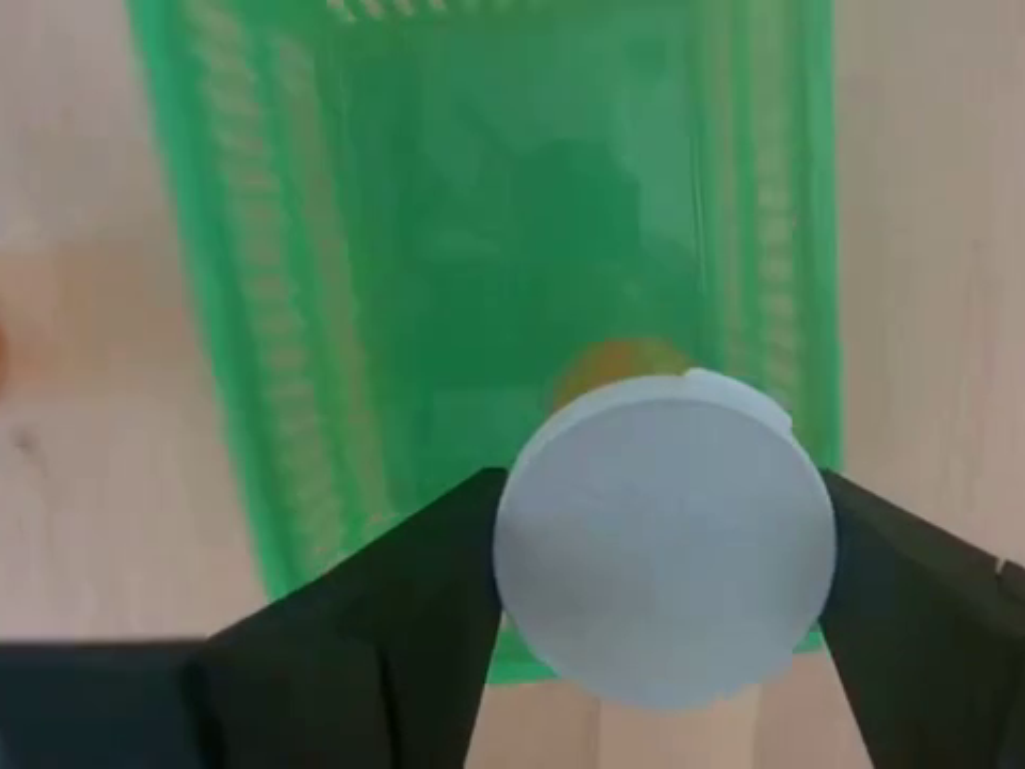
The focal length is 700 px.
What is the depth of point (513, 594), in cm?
8.9
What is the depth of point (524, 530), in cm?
8.8
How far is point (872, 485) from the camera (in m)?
0.19
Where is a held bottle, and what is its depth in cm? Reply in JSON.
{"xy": [665, 569], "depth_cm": 8.9}
